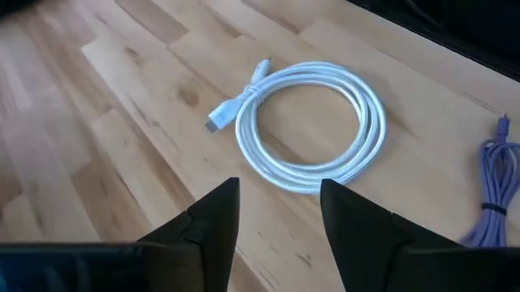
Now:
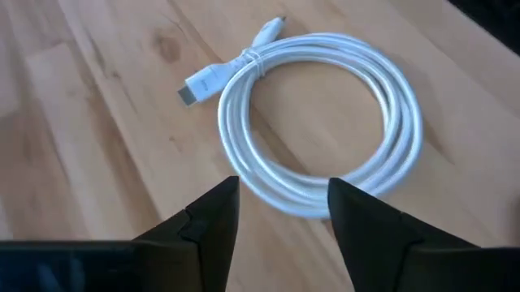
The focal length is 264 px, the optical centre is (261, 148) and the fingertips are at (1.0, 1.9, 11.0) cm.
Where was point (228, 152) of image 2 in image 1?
[250, 160]
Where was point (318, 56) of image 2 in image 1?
[300, 80]
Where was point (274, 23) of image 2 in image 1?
[263, 63]
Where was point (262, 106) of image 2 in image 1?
[267, 123]
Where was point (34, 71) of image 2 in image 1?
[97, 132]
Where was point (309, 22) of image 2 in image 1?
[289, 57]
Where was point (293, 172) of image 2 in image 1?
[298, 164]
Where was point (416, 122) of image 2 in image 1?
[380, 113]
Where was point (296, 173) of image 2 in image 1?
[300, 165]
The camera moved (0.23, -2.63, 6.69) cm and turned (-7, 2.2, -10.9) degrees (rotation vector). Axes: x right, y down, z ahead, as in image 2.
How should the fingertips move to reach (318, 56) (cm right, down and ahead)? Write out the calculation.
Same point in image 1: (300, 80)
Lens distortion: small
Corrected for the turn = (300, 80) rotated by (7, -2.2, 10.9) degrees = (307, 53)
Shift in x = 307 - 318 = -11 px
Pixels from centre = 307 - 261 = 46 px
Depth = (focal length * move right - pixels from centre * move ahead) / shift = (264 * 0.23 - 46 * 6.69) / (-11) = (60.72 - 307.74) / (-11) = -247.02 / (-11) = 22.5 cm
Right of the camera = (x - centre x) * depth / focal length = (318 - 261) * 22.5 / 264 = 4.9 cm
Down from the camera = (y - centre y) * depth / focal length = (56 - 148) * 22.5 / 264 = -7.8 cm
Offset = (right, down, depth) - fingertips = (4.9, -7.8, 22.5) - (1.0, 1.9, 11.0) = (3.9, -9.7, 11.5) cm
Between the fingers? no
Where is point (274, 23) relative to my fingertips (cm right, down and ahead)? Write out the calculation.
Same point in image 1: (263, 63)
Lens distortion: small
Corrected for the turn = (263, 63) rotated by (7, -2.2, 10.9) degrees = (273, 27)
Shift in y = 27 - 23 = 4 px, too small to triangulate
Estimated depth: about 22.7 cm
Right of the camera: about 1.1 cm
Down from the camera: about -10.9 cm
Offset = (right, down, depth) - fingertips = (1.1, -10.9, 22.7) - (1.0, 1.9, 11.0) = (0.1, -12.8, 11.7) cm
Between the fingers? no
